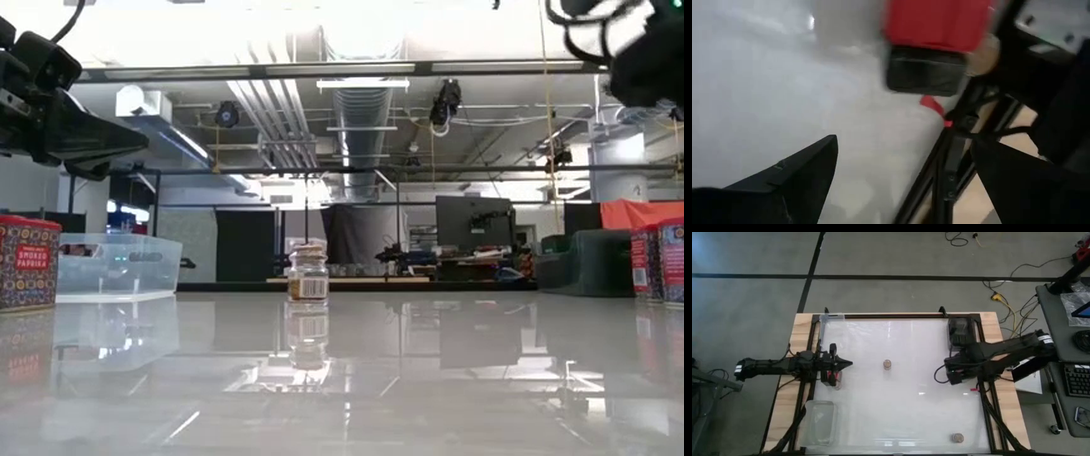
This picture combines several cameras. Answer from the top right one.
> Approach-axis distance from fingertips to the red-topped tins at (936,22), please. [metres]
0.041
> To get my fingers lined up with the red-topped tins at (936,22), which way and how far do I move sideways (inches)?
right: 0.7
